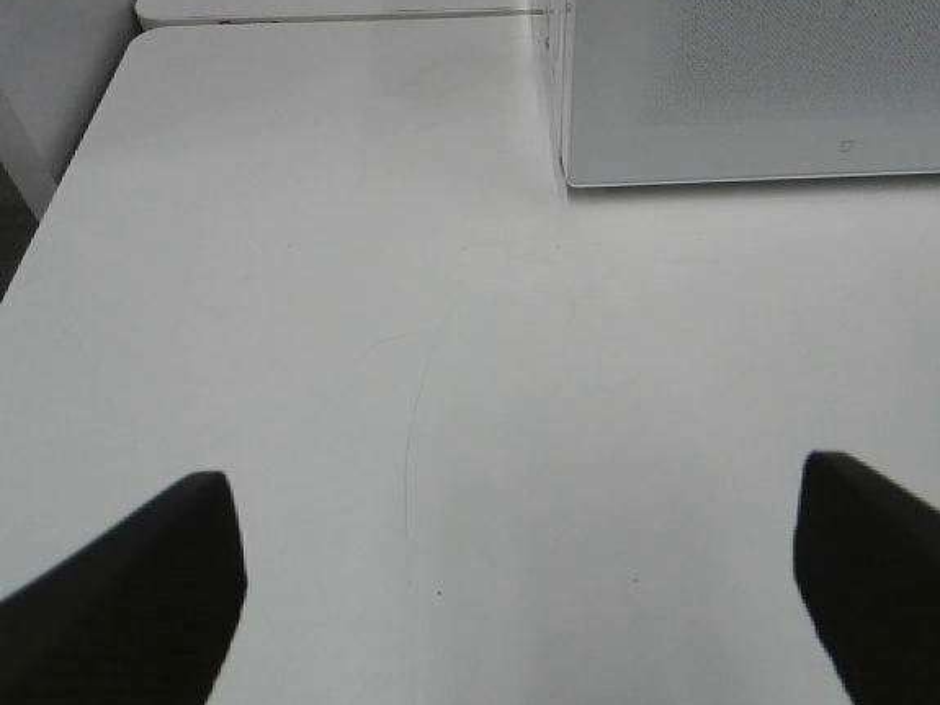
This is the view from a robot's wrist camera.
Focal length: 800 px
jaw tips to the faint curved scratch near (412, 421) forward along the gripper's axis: 28.2 centimeters
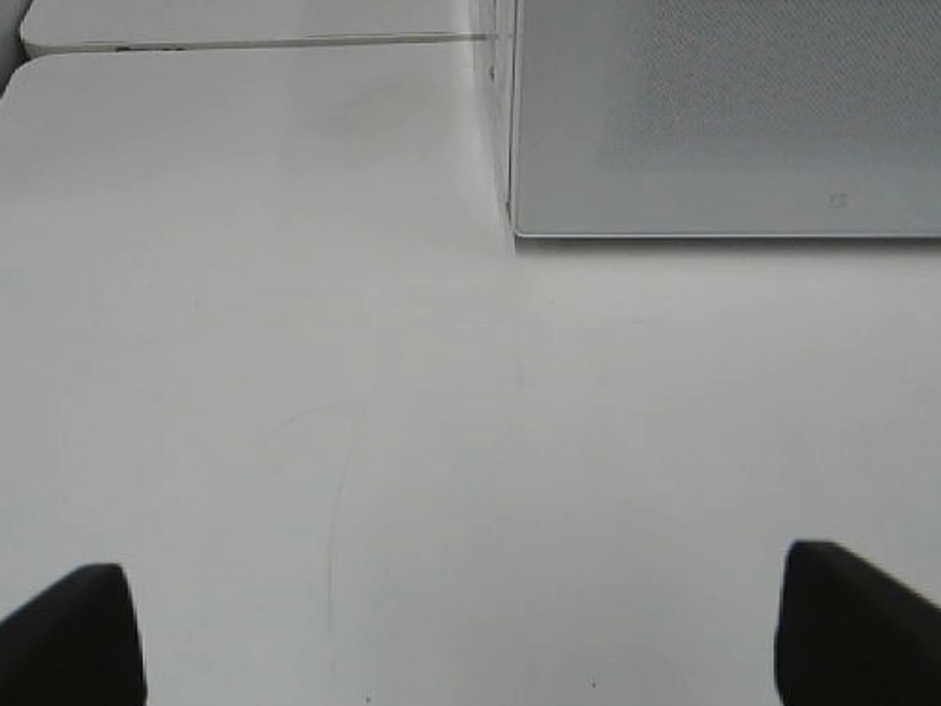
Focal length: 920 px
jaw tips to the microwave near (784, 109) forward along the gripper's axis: 38.0 centimeters
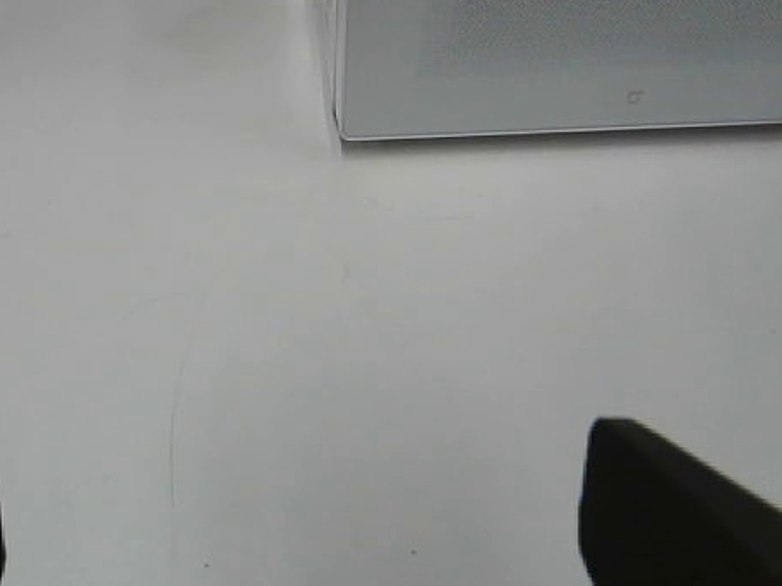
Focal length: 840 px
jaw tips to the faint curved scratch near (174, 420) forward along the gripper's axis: 26.4 centimeters
